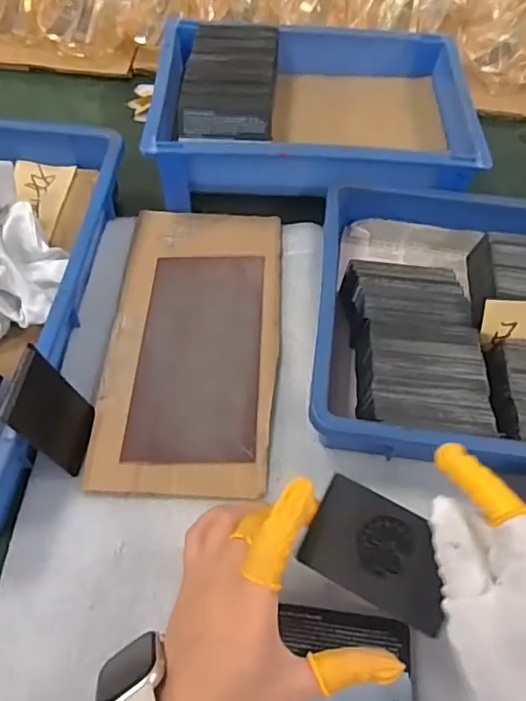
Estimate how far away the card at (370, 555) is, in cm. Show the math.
Edges: (301, 543), (444, 620)
Real span ≈ 8.8 cm
Span in the image = √((444 − 301)² + (620 − 543)²) = 162 px
Focal length ≈ 560 px
Depth = focal length × real span / span in the image = 560 × 8.8 / 162 = 30.4 cm
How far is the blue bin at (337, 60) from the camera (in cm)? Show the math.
Edges: (140, 146), (479, 122)
Real span ≈ 34.1 cm
Span in the image = √((479 − 140)² + (146 − 122)²) = 340 px
Depth = focal length × real span / span in the image = 560 × 34.1 / 340 = 56.2 cm
